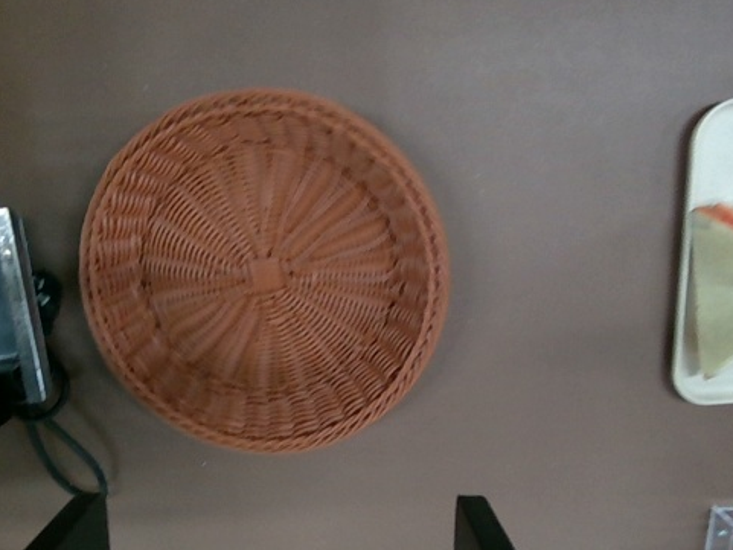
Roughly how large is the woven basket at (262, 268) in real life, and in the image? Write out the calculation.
Real size ≈ 29.1 cm
Opposite edges: (81, 271), (447, 271)
Size in the image = 447 − 81 = 366 px
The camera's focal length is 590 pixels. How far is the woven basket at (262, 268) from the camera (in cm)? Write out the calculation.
Depth = focal length × real size / size in the image = 590 × 29.1 / 366 = 46.9 cm
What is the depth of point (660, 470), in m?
0.564
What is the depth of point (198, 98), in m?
0.438
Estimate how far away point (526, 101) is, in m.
0.481
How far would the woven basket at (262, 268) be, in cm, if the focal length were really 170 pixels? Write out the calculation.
Depth = focal length × real size / size in the image = 170 × 29.1 / 366 = 13.5 cm
